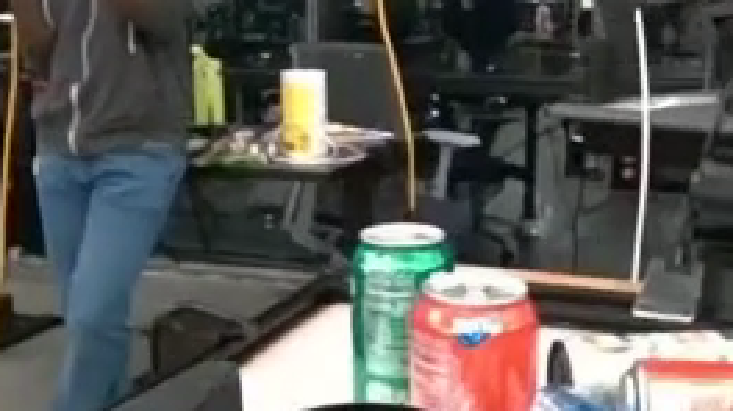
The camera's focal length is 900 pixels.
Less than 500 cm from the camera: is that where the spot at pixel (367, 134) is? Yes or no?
Yes
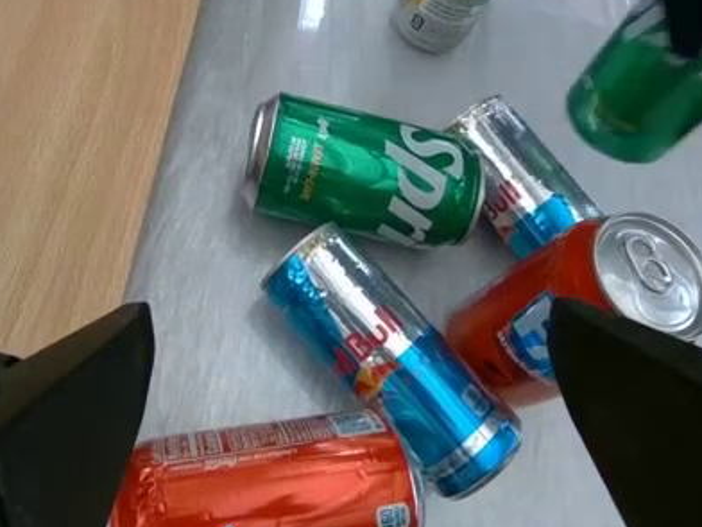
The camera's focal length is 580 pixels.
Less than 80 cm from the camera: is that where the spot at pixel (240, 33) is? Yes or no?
Yes
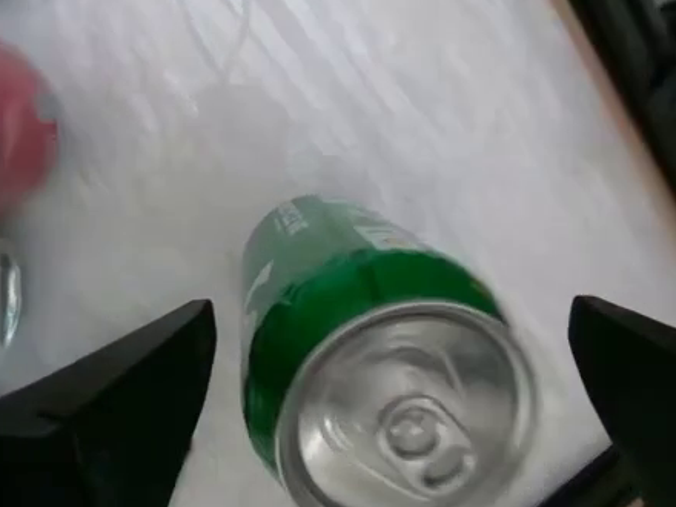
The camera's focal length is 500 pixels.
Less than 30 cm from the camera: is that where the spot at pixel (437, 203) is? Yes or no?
Yes
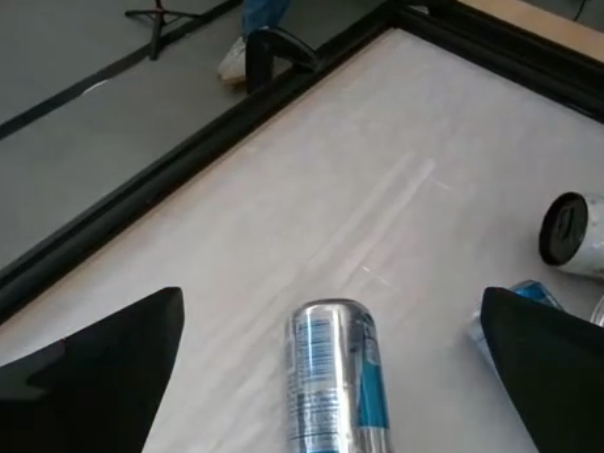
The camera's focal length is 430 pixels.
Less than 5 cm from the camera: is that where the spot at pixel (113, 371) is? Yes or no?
No
